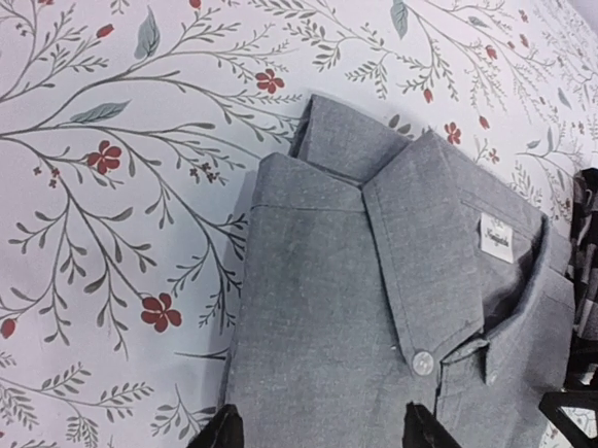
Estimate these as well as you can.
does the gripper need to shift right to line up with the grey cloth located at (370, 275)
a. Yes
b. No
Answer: a
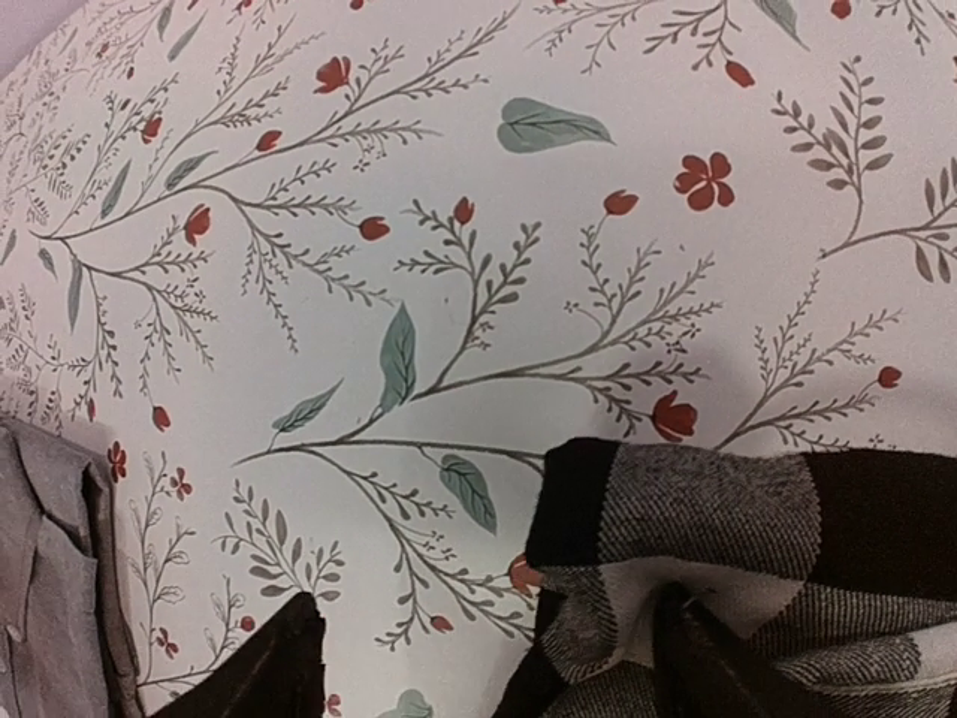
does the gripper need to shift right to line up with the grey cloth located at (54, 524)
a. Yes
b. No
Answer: b
